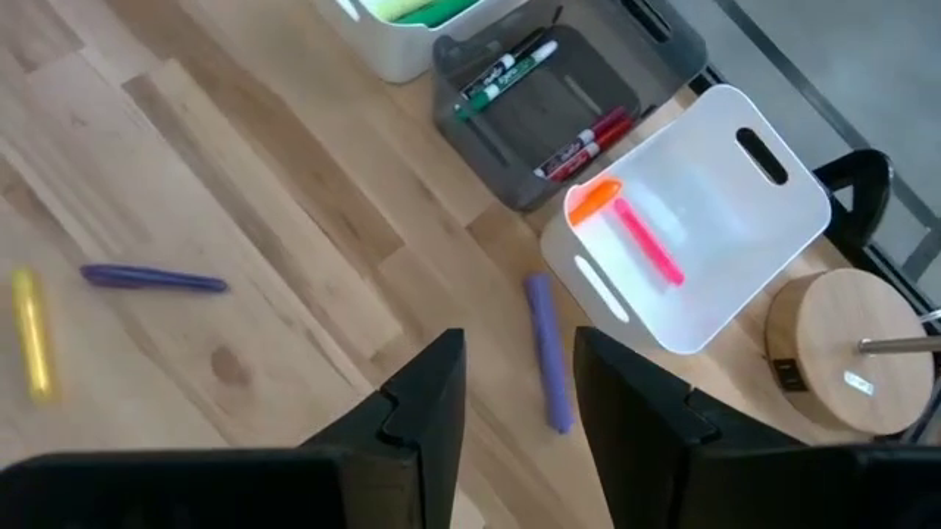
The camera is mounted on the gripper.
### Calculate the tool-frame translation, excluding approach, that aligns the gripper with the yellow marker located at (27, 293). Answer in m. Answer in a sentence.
To center the yellow marker located at (27, 293) on the tool axis, the gripper moves 0.304 meters to the left and 0.069 meters down.

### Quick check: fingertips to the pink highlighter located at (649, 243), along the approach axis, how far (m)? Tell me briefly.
Something like 0.290 meters.

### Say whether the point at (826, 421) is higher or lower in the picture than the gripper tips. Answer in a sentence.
The point at (826, 421) is lower in the picture.

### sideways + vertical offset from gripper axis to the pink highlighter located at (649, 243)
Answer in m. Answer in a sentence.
The alignment correction needed for the pink highlighter located at (649, 243) in the gripper frame is 0.134 meters to the right and 0.070 meters down.

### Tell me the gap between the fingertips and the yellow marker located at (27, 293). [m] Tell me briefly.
roughly 0.361 meters

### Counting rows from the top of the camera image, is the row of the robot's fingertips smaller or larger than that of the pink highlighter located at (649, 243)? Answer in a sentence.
The row number is larger for the robot's fingertips.

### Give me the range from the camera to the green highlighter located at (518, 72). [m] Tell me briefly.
Estimated at 0.418 meters.

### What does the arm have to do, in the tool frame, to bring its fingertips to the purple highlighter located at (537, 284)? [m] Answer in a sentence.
It's 0.035 meters to the right, 0.092 meters down and 0.251 meters forward.

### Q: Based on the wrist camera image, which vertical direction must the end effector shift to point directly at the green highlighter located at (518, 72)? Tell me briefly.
Looks like up.

